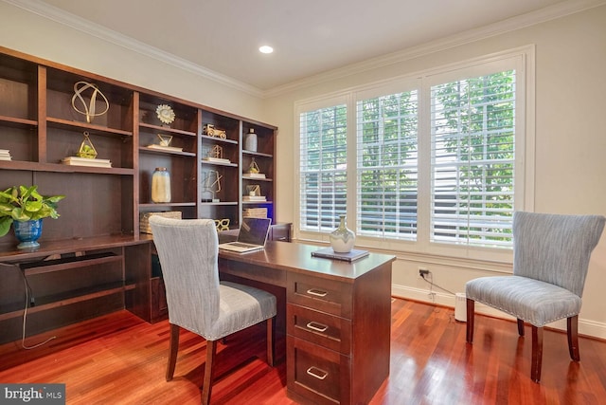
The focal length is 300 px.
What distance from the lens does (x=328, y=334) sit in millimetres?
1533

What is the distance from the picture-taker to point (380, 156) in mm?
3396

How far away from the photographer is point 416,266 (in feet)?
10.6

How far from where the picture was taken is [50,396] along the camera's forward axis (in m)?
1.68

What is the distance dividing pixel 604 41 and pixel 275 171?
3471 millimetres

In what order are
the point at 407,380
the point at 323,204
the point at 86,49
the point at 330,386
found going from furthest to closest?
the point at 323,204 > the point at 86,49 > the point at 407,380 > the point at 330,386

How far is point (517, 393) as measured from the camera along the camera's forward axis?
1717mm

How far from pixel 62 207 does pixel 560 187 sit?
421 cm

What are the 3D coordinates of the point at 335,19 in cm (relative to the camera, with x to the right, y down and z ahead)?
(29, -161, 264)

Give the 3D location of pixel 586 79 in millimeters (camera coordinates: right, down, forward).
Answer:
(2261, -981, 2387)

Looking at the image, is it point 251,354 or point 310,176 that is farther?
point 310,176

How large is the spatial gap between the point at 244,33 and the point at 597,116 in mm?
3069

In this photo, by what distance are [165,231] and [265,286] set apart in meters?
1.00

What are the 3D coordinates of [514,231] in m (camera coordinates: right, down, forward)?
(1.73, 0.24, 2.45)

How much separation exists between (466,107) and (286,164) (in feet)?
7.59

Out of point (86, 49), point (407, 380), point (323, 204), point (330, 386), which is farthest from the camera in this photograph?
point (323, 204)

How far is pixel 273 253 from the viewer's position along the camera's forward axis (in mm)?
2010

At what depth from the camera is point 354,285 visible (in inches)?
57.2

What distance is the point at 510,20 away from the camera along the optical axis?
265cm

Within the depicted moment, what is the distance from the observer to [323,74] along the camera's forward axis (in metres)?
3.82

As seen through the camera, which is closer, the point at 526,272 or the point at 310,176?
the point at 526,272

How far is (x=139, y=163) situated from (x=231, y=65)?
1.59 meters
